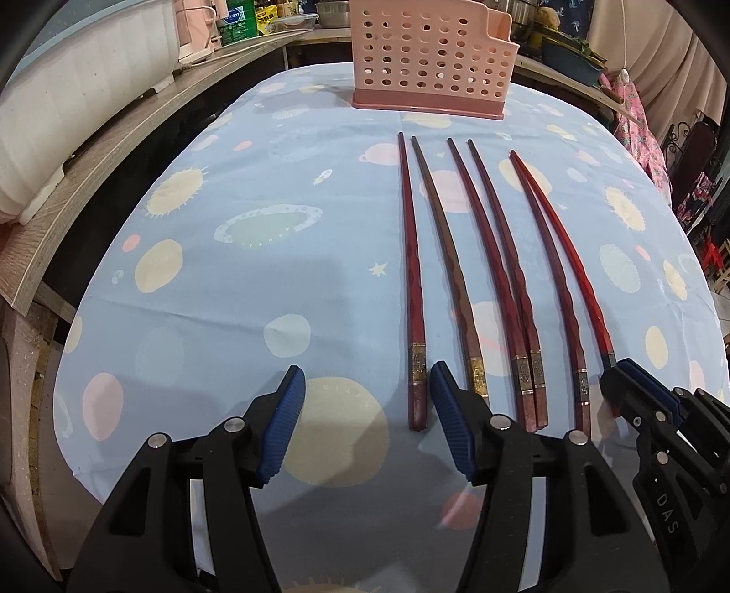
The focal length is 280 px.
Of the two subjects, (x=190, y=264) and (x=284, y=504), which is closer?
(x=284, y=504)

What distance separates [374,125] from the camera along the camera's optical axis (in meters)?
0.24

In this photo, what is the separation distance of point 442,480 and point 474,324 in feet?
0.25

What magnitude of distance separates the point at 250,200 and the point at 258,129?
0.13 metres

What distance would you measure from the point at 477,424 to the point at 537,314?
0.09 metres

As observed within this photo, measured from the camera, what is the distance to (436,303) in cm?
14.1

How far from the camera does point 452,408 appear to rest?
87 mm

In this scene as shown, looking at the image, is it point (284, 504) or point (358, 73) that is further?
point (358, 73)

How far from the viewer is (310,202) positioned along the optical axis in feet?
0.59

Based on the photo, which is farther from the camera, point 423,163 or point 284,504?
point 423,163

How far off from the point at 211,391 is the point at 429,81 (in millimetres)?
330

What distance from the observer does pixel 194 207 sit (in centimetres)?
18.6

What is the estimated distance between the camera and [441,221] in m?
0.17

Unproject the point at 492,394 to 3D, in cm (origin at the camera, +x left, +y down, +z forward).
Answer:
(-5.9, 4.6, 11.6)

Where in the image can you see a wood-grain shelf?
(82, 160)

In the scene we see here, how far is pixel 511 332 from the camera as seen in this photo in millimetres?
129

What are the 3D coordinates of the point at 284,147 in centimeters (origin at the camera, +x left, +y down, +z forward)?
(7.4, -13.5, 22.1)

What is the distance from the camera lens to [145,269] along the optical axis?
0.16 m
